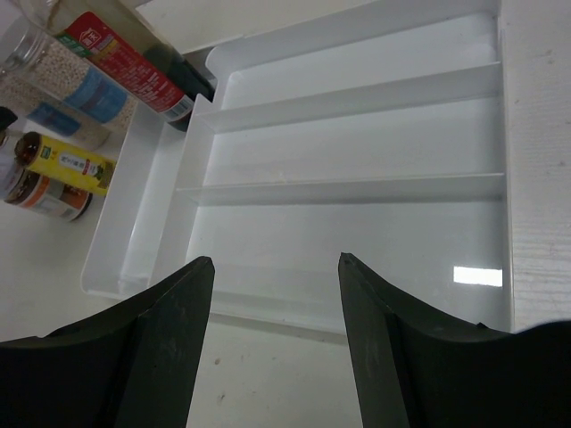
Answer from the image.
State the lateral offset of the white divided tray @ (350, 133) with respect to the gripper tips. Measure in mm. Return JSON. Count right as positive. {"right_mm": 59}
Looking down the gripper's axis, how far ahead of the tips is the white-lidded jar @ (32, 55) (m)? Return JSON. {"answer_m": 0.250}
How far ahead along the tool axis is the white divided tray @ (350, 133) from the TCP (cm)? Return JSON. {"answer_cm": 16.3}
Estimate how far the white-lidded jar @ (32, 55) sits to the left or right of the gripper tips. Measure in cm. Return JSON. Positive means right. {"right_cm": -23.6}
